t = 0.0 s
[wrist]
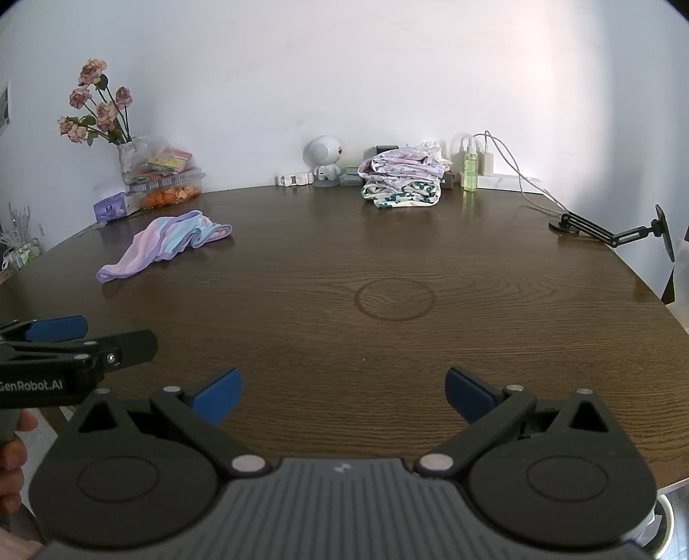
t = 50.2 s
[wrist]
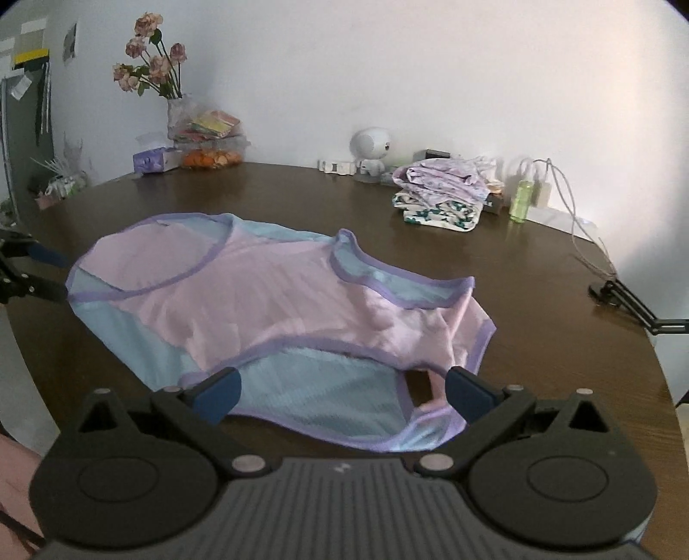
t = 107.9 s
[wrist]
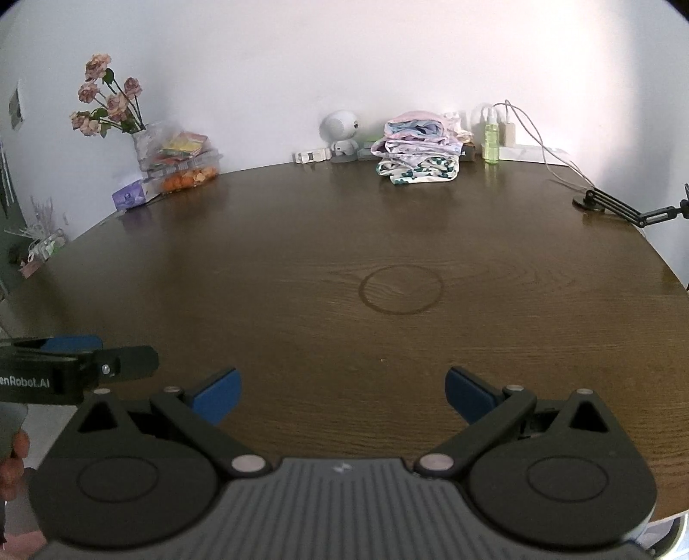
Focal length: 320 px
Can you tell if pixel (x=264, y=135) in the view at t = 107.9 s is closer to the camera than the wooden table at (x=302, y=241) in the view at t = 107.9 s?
Nope.

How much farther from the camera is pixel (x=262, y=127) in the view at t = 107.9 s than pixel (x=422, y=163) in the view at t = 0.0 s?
28.4 cm.

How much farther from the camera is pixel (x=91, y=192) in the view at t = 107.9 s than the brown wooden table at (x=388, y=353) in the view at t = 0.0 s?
99.8 cm.

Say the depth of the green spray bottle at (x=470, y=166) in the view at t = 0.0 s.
65.2 cm.

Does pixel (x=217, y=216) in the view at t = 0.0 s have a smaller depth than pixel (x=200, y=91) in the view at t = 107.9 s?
Yep.

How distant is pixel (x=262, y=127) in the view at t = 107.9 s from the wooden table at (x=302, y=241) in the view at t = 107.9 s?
62.1 cm.

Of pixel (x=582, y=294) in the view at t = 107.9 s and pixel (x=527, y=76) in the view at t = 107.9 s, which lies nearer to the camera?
Pixel (x=582, y=294) in the view at t = 107.9 s.

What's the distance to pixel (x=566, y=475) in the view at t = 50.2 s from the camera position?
4.4 cm.

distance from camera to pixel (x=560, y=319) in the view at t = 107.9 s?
22.2 cm.

